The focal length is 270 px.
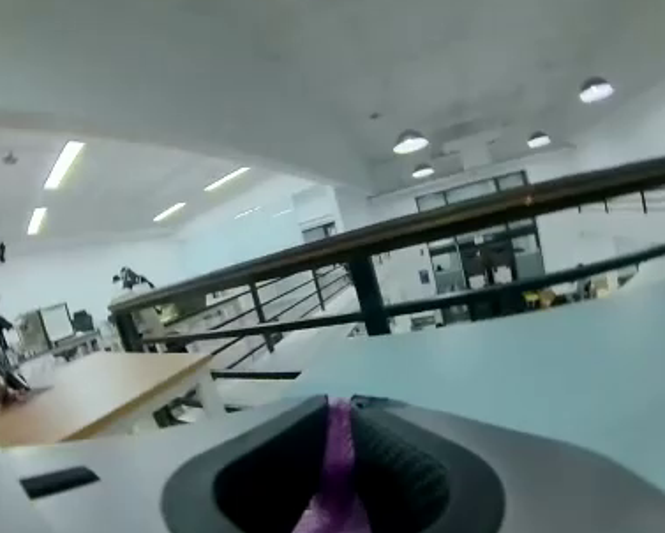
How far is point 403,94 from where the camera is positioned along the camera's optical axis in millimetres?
3764

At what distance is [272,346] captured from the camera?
2.660m

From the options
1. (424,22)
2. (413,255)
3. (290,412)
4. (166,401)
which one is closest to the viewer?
(290,412)

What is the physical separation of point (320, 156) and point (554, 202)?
13.064ft

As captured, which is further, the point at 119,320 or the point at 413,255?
the point at 413,255

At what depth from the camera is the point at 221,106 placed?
2268 millimetres

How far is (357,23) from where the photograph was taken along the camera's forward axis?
7.718ft

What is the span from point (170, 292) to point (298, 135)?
317.2cm

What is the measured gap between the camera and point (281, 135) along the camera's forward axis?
3.153m

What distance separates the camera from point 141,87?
1.524 meters

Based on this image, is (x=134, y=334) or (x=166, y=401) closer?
(x=166, y=401)

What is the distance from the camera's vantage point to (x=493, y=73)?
131.17 inches

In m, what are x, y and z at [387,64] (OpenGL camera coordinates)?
(0.733, 2.756, -3.061)

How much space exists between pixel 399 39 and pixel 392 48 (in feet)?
0.526

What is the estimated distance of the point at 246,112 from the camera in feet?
8.468

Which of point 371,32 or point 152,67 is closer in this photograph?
point 152,67

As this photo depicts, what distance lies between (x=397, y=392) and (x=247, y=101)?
3149 millimetres

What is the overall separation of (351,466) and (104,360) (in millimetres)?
1557

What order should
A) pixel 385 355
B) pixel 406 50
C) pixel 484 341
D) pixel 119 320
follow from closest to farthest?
pixel 484 341 → pixel 385 355 → pixel 119 320 → pixel 406 50

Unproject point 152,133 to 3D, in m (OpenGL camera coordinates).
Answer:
(-1.373, 1.009, -1.680)

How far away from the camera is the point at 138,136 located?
5.380 ft

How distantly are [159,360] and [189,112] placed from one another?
2.067 m

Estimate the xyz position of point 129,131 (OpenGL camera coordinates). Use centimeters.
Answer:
(-146.1, 96.4, -152.2)
